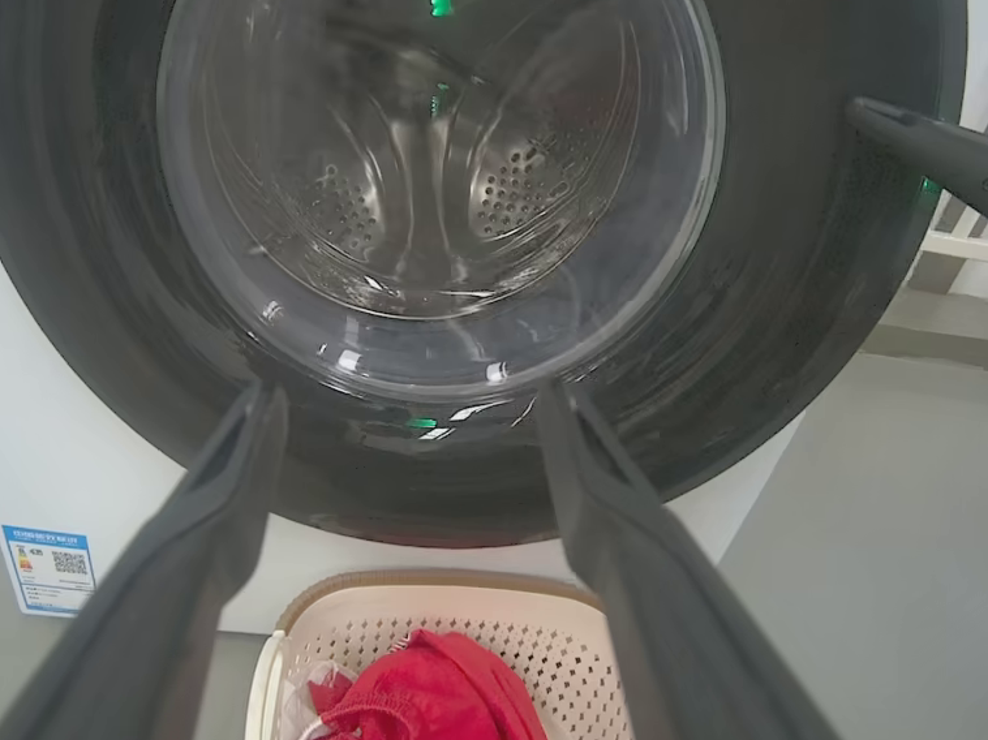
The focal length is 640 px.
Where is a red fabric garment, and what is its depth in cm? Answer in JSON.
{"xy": [429, 719], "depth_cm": 40.5}
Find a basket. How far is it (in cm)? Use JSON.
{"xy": [533, 619], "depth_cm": 50.4}
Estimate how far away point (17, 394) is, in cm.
41.7
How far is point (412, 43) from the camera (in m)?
0.349
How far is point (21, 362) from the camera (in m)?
0.406
